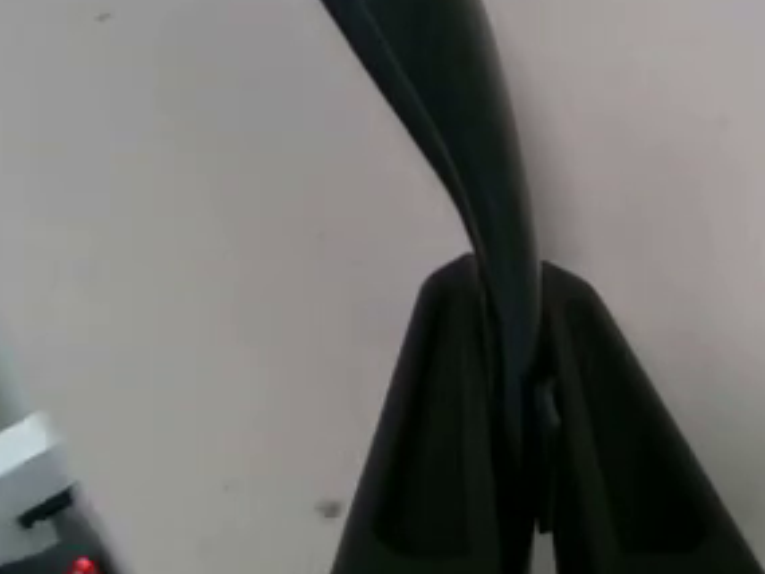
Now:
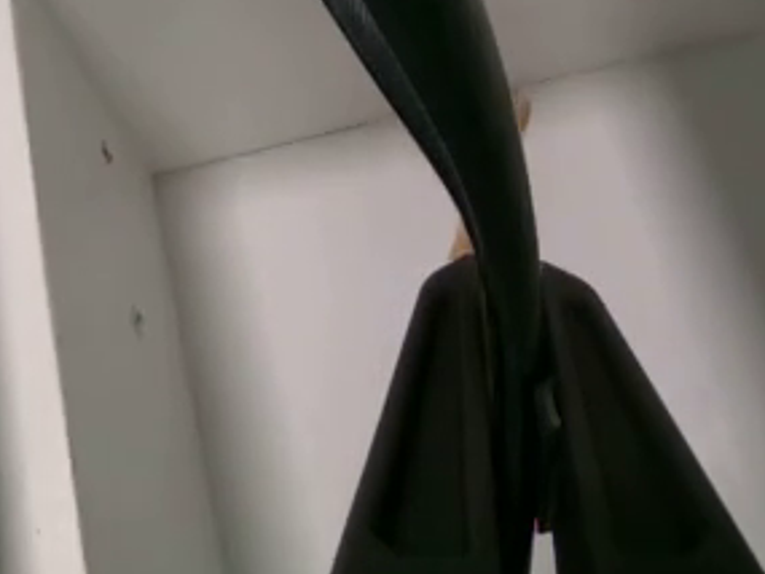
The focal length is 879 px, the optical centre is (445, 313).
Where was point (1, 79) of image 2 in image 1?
out of view
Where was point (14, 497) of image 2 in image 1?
out of view
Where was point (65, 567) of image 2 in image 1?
out of view
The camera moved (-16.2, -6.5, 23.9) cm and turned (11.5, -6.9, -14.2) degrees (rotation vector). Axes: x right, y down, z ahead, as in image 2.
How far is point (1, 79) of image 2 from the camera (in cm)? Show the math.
Match in image 1: out of view, so can't triangulate
Depth by eye ≈ 23.8 cm
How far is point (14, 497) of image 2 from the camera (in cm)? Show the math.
Match in image 1: out of view, so can't triangulate
Depth by eye ≈ 19.6 cm
